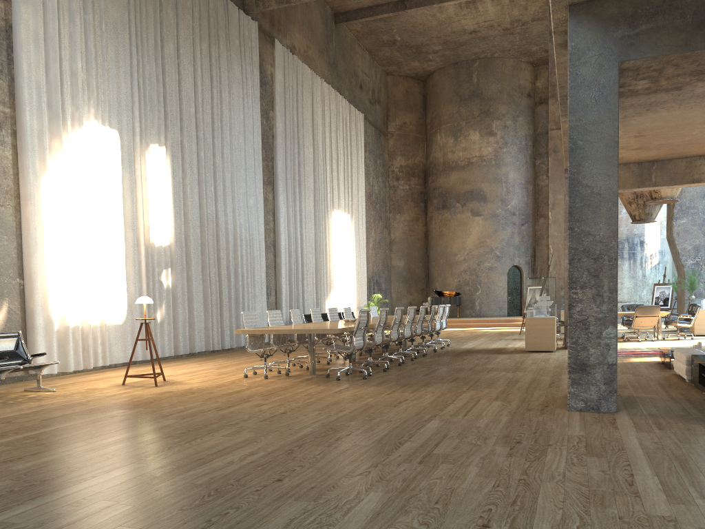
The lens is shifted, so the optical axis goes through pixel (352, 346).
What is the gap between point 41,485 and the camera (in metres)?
3.85

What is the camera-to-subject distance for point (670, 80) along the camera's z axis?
609 cm

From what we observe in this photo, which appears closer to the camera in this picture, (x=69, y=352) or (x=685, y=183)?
(x=69, y=352)

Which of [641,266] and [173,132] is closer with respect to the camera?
[173,132]

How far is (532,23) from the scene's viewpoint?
2307cm

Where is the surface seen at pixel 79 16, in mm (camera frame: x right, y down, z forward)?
(-4689, -5656, 10392)

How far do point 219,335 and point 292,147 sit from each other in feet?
23.3

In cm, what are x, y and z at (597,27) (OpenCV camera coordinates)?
(228, -295, 561)

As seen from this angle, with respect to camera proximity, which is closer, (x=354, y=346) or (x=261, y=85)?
(x=354, y=346)

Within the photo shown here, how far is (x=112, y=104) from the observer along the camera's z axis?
1120cm

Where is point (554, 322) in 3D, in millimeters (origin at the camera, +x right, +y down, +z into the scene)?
(4130, -497, 12366)

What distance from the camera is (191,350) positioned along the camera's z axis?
13.5m

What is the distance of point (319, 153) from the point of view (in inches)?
792

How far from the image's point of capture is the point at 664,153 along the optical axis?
11750mm

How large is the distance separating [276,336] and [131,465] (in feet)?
19.7

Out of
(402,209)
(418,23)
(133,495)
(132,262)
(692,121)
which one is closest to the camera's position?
(133,495)

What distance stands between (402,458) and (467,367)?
595 centimetres

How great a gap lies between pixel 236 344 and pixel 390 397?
8.95 meters

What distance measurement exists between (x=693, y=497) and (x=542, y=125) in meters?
27.2

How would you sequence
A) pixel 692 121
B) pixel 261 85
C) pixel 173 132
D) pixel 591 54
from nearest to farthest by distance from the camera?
pixel 591 54 → pixel 692 121 → pixel 173 132 → pixel 261 85

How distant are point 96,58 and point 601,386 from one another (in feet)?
33.6

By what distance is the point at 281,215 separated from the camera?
17604 millimetres

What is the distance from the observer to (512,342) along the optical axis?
50.9 ft
